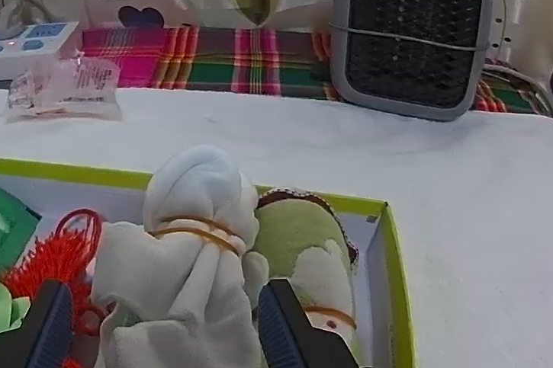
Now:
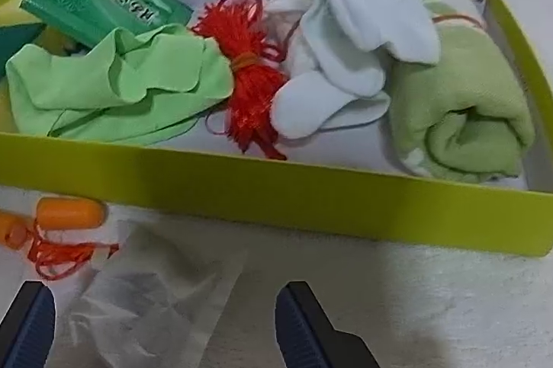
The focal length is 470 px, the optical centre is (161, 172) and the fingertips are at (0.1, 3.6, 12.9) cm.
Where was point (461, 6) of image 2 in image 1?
[322, 284]
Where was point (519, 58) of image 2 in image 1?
[396, 319]
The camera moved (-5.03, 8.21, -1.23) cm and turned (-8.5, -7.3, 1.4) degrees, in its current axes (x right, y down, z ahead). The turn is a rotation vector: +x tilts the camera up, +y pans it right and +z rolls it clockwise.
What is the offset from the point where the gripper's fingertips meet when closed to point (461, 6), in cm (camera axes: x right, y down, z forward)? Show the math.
Same point in image 1: (322, 284)
Lens distortion: too large to triangulate
Estimated depth ≈ 15.2 cm
Right of the camera ≈ 12.1 cm
Down from the camera ≈ -6.7 cm
From the fingertips = (right, down, depth) - fingertips = (12.1, -6.7, 15.2) - (0.1, 3.6, 12.9) = (12.0, -10.3, 2.3) cm
Between the fingers? no
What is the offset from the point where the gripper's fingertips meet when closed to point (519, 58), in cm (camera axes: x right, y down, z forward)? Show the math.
Same point in image 1: (396, 319)
Lens distortion: too large to triangulate
Estimated depth ≈ 15.6 cm
Right of the camera ≈ 15.6 cm
Down from the camera ≈ -5.0 cm
From the fingertips = (right, down, depth) - fingertips = (15.6, -5.0, 15.6) - (0.1, 3.6, 12.9) = (15.5, -8.6, 2.7) cm
Between the fingers? no
